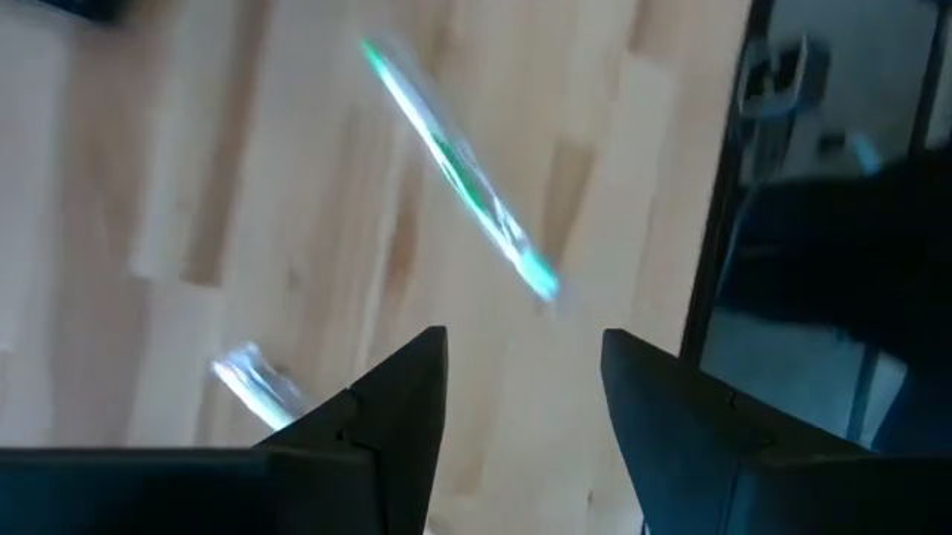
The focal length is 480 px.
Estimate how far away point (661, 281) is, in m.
0.35
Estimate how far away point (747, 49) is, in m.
0.35
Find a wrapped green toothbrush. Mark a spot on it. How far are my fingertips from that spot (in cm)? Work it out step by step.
Where the fingertips would meet: at (523, 356), depth ≈ 11.0 cm
Wrapped green toothbrush: at (463, 167), depth ≈ 29.6 cm
Forward = object depth − fingertip depth = 29.6 − 11.0 = 18.6 cm
Right of the fingertips ≈ -2.0 cm
Down from the fingertips ≈ -8.4 cm
Distance = √(forward² + right² + down²) = √(18.6² + (-2.0)² + (-8.4)²) = 20.5 cm
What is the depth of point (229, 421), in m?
0.27
